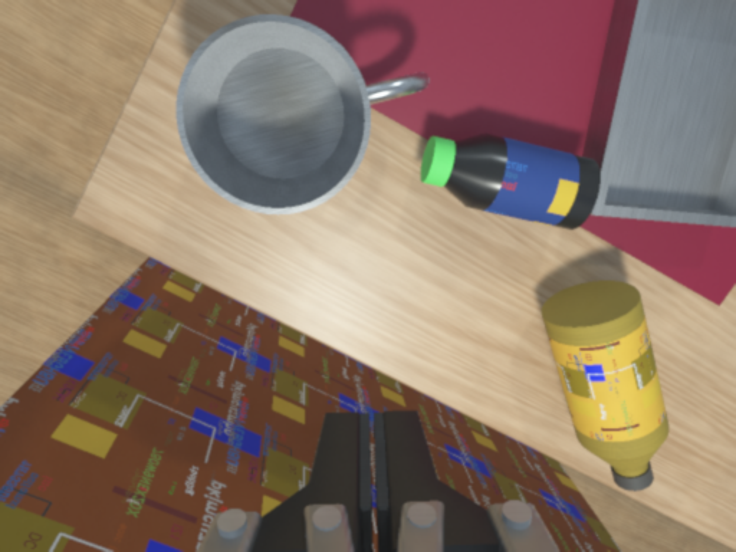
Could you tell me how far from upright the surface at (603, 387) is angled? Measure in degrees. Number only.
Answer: 61
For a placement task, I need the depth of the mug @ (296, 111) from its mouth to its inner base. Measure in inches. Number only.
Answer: 3.1
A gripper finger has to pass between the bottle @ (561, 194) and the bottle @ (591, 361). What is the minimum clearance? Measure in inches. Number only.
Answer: 2.2
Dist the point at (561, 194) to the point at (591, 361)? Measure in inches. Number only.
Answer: 4.6
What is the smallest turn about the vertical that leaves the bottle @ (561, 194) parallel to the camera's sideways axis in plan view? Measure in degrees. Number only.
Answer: 13
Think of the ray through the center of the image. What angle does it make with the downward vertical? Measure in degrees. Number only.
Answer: 18
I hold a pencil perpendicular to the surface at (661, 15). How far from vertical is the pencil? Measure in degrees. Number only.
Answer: 0
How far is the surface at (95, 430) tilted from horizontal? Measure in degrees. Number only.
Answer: 90
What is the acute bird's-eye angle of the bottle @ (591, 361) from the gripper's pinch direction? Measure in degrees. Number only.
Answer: 71
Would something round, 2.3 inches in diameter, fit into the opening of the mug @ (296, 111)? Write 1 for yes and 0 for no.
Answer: 1
